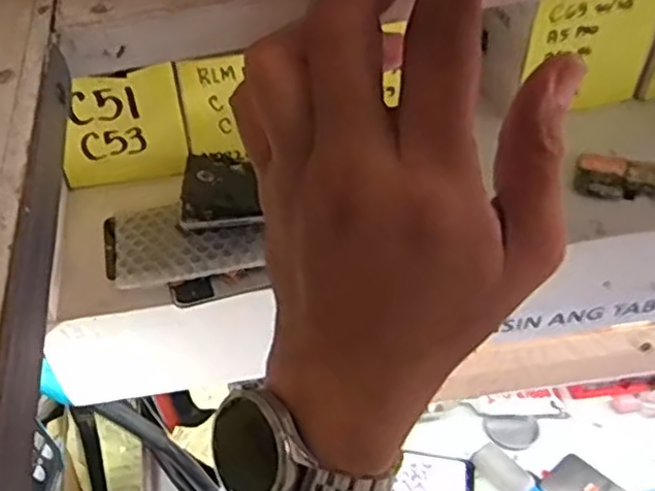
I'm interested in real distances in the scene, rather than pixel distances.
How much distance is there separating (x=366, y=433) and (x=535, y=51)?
339mm

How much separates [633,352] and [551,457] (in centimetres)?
44.0

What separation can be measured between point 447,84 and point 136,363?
0.321 meters

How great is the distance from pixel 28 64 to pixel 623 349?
1.546 ft

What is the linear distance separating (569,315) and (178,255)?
27.3 cm

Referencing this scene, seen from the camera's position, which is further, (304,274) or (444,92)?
(304,274)

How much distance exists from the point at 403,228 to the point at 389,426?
7.7 cm

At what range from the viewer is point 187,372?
468 millimetres

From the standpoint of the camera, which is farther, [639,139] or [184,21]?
[639,139]

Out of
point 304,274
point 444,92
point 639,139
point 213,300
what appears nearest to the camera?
point 444,92

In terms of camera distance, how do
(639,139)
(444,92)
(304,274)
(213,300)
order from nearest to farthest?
(444,92) → (304,274) → (213,300) → (639,139)

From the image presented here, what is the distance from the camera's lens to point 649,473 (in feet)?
3.047

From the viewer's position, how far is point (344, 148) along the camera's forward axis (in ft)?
0.728

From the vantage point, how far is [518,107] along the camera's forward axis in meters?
0.259

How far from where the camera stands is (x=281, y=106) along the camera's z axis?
0.224m

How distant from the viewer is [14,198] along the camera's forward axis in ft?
0.526

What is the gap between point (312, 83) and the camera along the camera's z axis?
8.66 inches

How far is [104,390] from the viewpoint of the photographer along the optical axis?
0.474 meters

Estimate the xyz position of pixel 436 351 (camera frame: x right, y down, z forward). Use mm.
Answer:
(36, 37, 250)

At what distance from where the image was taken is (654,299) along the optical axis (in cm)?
52.7

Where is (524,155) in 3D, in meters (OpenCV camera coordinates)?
(0.064, -0.030, 0.258)

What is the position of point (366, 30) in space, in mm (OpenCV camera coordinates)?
(9, -60, 208)

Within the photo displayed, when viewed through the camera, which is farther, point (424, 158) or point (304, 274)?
point (304, 274)
